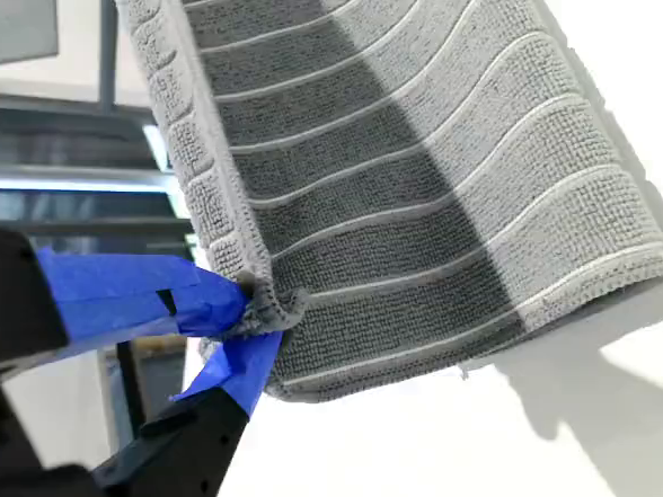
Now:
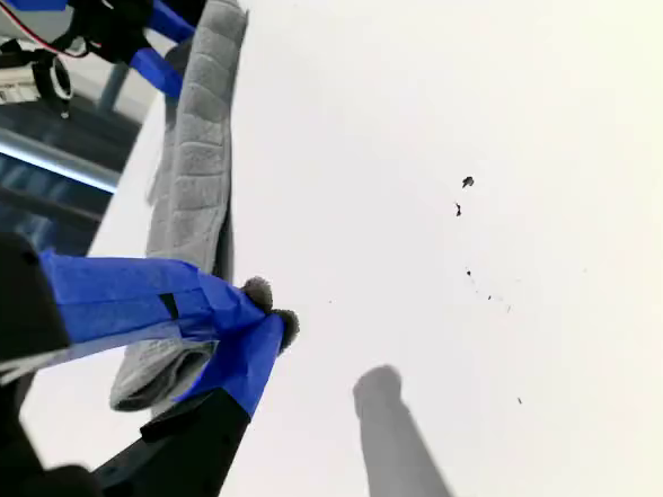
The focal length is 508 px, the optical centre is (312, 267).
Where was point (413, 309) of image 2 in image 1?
out of view
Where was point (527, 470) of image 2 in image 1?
out of view
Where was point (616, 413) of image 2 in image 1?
out of view
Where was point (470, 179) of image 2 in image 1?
out of view
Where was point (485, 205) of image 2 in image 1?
out of view
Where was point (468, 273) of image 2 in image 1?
out of view
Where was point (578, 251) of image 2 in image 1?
out of view
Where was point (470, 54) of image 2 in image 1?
out of view
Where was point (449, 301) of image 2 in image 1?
out of view
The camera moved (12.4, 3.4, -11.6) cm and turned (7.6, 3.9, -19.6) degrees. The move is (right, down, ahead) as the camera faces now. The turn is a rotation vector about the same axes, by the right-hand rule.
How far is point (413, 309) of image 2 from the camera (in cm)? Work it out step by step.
In image 1: out of view, so can't triangulate
Depth ≈ 15.1 cm
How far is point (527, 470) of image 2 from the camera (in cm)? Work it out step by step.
In image 1: out of view, so can't triangulate
Depth ≈ 10.9 cm
